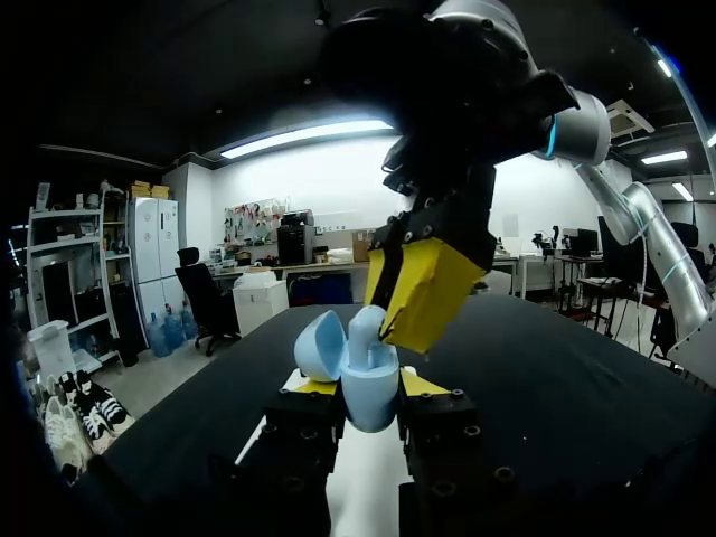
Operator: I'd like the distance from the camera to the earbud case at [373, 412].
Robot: roughly 0.087 m
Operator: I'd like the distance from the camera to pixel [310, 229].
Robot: roughly 2.657 m
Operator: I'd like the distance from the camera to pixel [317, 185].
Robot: roughly 2.999 m
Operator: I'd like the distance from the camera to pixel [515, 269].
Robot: roughly 2.233 m
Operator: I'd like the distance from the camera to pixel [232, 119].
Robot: roughly 2.362 m
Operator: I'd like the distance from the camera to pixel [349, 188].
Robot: roughly 2.985 m
